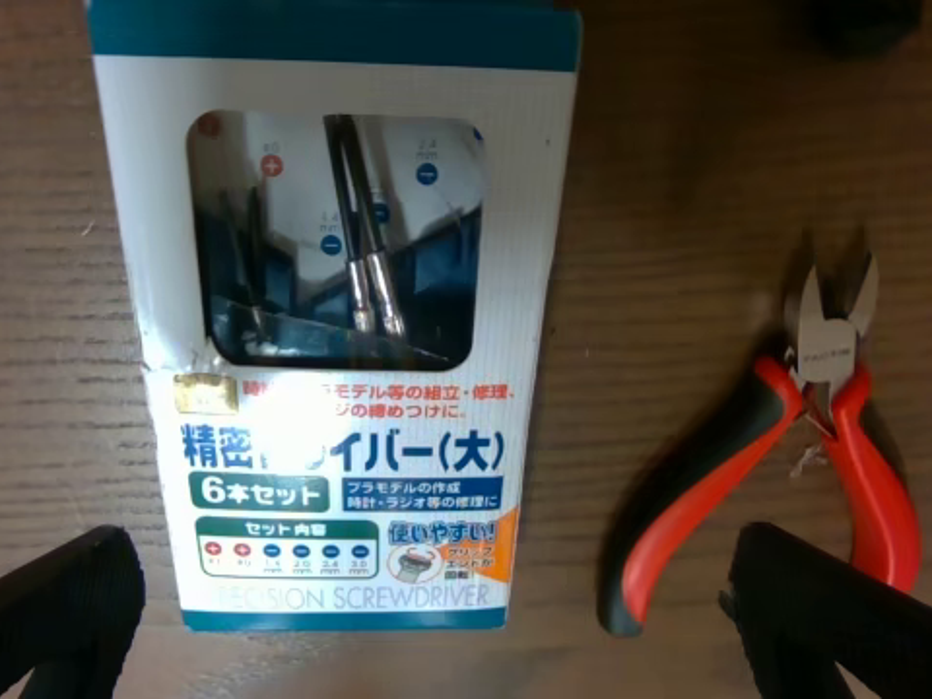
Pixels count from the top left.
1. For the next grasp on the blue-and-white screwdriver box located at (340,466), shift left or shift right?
left
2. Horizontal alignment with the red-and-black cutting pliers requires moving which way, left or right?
right
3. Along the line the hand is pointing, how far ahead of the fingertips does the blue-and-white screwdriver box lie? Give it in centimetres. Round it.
around 3 centimetres
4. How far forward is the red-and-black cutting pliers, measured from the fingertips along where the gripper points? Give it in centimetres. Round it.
around 5 centimetres
